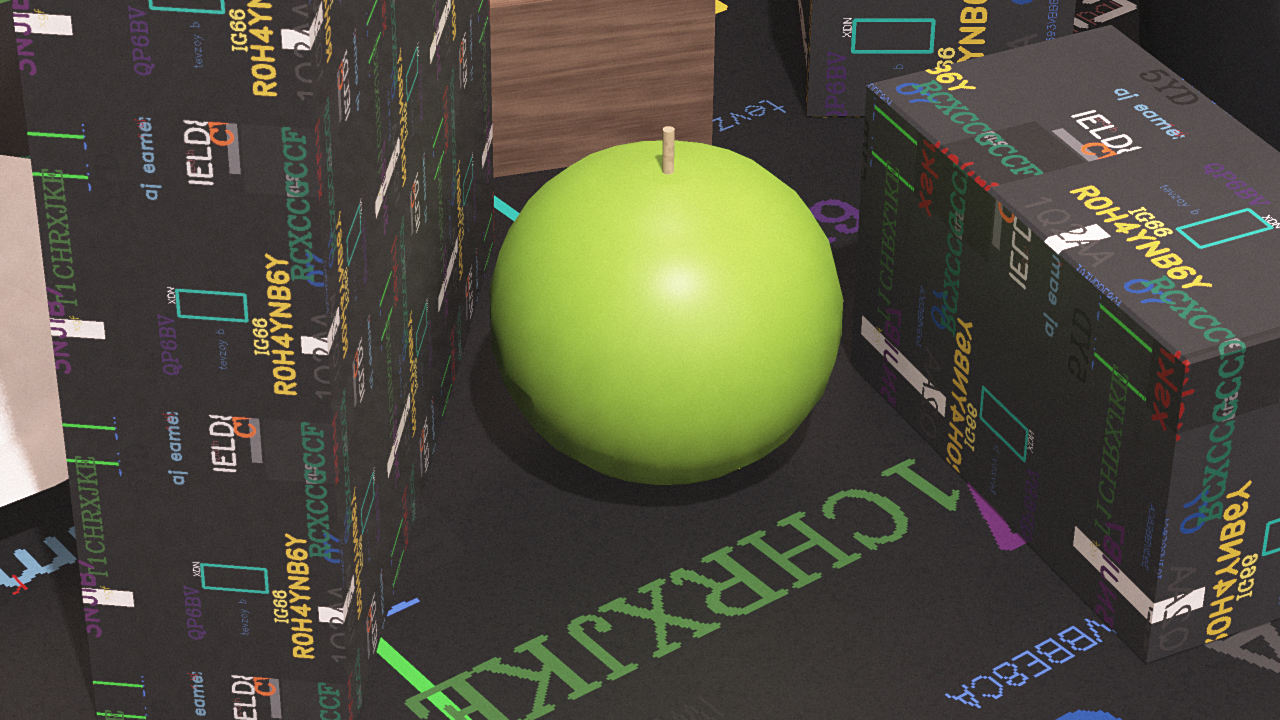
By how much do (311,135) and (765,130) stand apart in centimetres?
29.2

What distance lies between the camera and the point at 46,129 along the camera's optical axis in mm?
526

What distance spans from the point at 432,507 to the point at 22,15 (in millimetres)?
183

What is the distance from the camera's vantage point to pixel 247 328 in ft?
1.787

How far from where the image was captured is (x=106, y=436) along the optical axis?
1.844 ft

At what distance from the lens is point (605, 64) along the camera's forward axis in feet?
2.520

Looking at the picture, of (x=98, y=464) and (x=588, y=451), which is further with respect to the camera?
(x=588, y=451)

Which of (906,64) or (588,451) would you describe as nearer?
(588,451)

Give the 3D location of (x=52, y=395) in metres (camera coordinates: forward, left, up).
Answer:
(0.688, 0.132, -0.008)

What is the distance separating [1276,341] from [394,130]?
17.5 centimetres

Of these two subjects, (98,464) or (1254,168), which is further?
(1254,168)

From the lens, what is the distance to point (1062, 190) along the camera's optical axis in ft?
2.065

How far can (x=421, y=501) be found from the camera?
66.4 cm

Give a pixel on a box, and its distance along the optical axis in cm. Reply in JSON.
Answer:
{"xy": [1086, 320], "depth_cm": 60.7}

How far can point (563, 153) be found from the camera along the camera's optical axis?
779 mm

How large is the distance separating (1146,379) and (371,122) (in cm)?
15.7

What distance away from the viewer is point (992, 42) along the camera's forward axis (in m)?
0.791

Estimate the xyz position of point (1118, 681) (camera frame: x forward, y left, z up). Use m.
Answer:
(0.616, -0.096, -0.065)
